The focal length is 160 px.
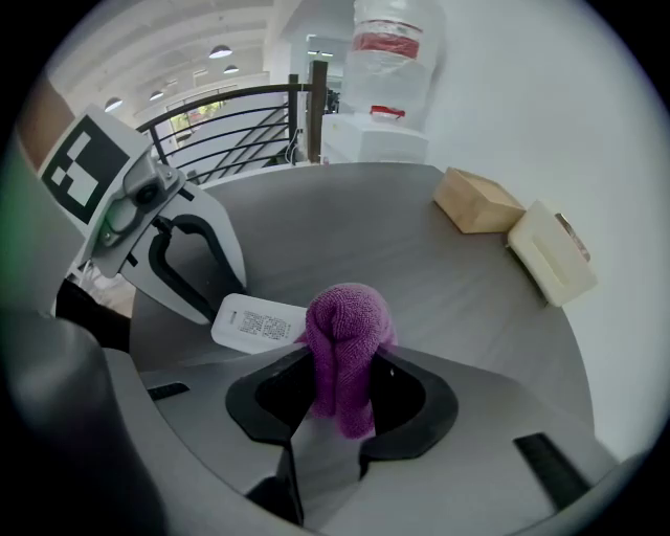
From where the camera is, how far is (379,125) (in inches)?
14.34

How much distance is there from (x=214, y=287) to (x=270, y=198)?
178mm

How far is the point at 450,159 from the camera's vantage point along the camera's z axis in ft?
1.321

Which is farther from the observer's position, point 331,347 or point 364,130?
point 364,130

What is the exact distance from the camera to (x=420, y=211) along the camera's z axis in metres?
0.279

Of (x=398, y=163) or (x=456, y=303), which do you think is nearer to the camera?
(x=456, y=303)

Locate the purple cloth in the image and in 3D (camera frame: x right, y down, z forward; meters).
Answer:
(345, 340), at (0.003, 0.042, 0.084)

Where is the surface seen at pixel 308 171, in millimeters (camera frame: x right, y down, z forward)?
(-74, -216, 327)

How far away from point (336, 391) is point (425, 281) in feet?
0.543

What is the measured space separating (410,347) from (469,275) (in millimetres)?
156

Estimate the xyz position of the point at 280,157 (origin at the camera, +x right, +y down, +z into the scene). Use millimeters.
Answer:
(-867, -1541, 1918)

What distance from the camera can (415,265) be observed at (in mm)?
203

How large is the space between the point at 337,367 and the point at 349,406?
0.031 meters

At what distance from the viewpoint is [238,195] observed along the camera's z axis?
0.256 m

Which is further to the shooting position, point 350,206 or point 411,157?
point 411,157

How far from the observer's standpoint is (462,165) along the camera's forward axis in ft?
1.238

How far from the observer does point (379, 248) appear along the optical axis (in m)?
0.212

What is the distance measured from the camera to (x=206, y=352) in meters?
0.115
